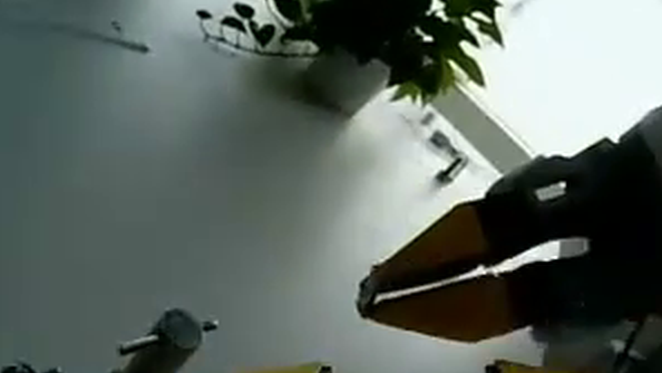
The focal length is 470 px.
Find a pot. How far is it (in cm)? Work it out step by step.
Location: (342, 83)
Edges: (307, 75), (379, 91)
Apparent size = √((379 − 307)² + (91 − 75)²) = 74 px
Real size ≈ 13.4 cm
Distance from the camera = focal length × real size ÷ apparent size = 470 × 13.4 ÷ 74 = 85.1 cm
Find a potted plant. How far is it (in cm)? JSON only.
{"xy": [382, 18], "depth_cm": 77.2}
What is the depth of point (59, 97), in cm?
29.3
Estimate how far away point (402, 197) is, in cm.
74.4
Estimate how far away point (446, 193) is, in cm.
98.4
